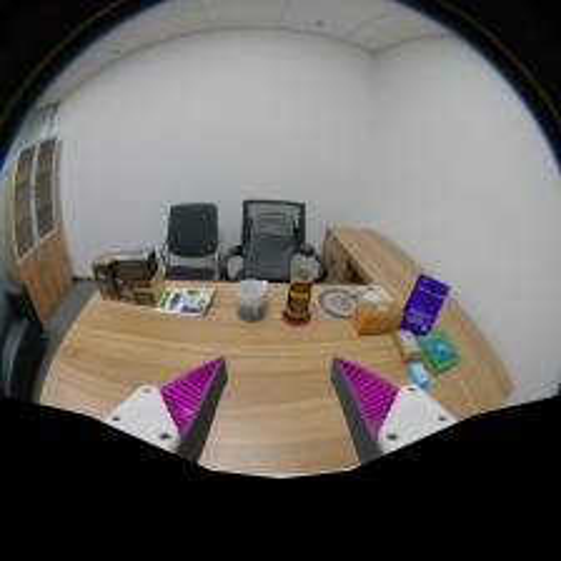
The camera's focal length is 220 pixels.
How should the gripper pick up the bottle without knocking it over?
Close the jaws gently around the sides of its body, keep it upright and lift straight up.

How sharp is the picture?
It is rather soft and low in resolution, so small print can't be read.

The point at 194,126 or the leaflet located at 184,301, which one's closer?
The leaflet located at 184,301

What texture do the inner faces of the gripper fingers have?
Ridged, with parallel lines

